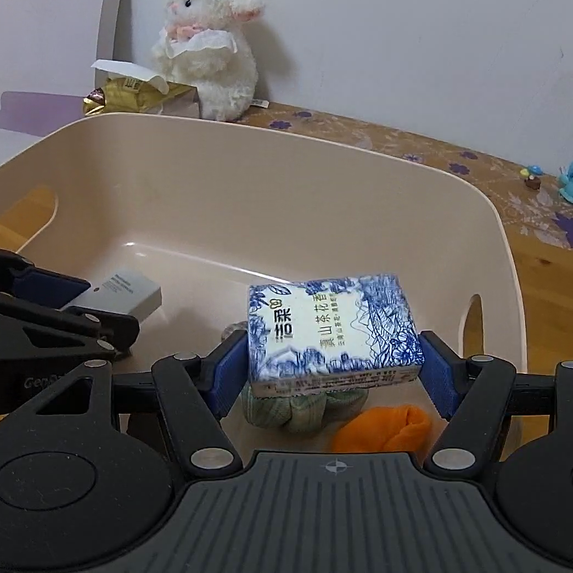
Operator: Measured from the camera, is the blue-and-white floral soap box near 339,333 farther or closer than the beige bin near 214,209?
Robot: closer
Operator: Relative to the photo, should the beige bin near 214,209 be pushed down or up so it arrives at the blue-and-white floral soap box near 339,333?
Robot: down
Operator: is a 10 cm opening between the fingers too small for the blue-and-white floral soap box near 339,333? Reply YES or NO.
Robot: NO
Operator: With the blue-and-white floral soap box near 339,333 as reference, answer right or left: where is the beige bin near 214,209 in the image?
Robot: left
